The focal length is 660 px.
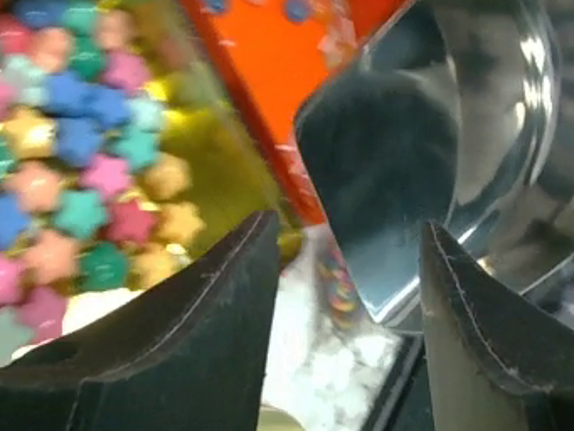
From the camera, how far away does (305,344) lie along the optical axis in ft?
1.349

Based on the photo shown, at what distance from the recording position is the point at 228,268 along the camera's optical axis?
0.114 metres

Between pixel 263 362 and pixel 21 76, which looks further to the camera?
pixel 21 76

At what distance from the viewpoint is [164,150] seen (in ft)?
1.137

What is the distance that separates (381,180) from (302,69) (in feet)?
0.886

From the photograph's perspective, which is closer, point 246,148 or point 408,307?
point 408,307

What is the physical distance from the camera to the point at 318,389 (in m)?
0.412

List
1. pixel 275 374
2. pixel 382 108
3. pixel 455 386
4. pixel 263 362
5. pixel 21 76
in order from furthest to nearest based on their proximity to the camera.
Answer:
pixel 275 374, pixel 21 76, pixel 382 108, pixel 263 362, pixel 455 386

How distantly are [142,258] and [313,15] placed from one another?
233 mm

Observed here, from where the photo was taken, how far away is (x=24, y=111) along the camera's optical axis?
0.294 m

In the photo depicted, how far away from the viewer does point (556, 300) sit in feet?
2.114

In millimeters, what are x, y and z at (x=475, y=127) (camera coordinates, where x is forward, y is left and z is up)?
(221, -65, 30)

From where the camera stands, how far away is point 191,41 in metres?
0.324

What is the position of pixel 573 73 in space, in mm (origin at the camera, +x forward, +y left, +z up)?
(231, -106, 53)

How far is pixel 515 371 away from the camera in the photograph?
2.61 inches

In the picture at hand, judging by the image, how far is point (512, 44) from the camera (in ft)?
0.726

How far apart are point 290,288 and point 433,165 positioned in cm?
21.2

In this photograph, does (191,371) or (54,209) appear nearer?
(191,371)

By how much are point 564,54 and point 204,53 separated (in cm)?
17.6

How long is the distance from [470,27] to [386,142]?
53mm

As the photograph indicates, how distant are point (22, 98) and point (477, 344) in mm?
264

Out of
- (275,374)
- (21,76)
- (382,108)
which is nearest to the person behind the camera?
(382,108)

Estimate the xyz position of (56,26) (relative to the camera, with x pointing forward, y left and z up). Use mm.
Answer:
(311, 105, 88)
